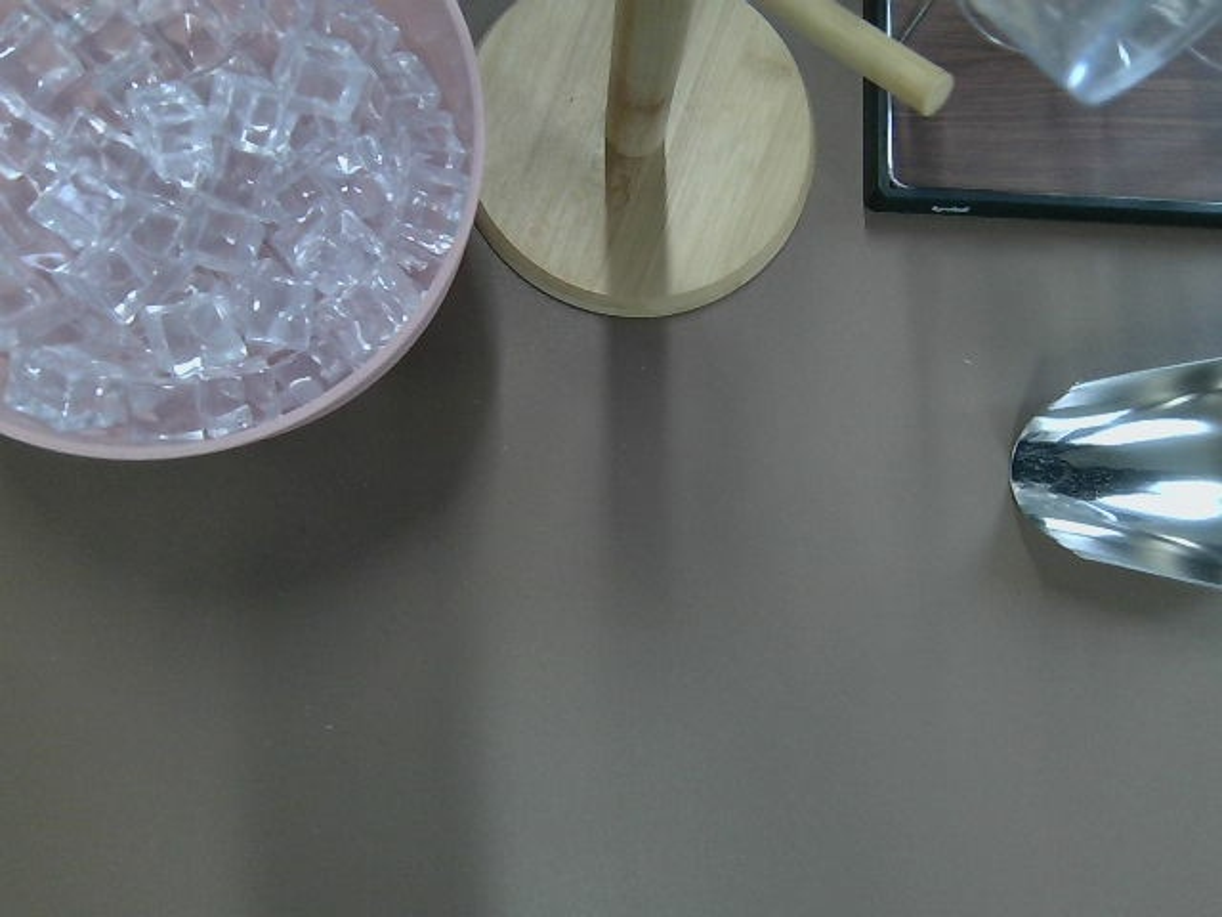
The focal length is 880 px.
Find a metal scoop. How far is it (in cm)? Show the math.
Location: (1125, 470)
Edges: (1116, 375), (1116, 566)
Size in pixels = 566 − 375 = 191 px
Physical size ≈ 7.6 cm
Depth = focal length × physical size / size in pixels = 880 × 7.6 / 191 = 35.0 cm
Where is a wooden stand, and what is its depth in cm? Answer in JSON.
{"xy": [640, 153], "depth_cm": 35.8}
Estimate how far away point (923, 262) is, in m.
0.376
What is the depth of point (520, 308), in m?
0.363
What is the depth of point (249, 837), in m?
0.336
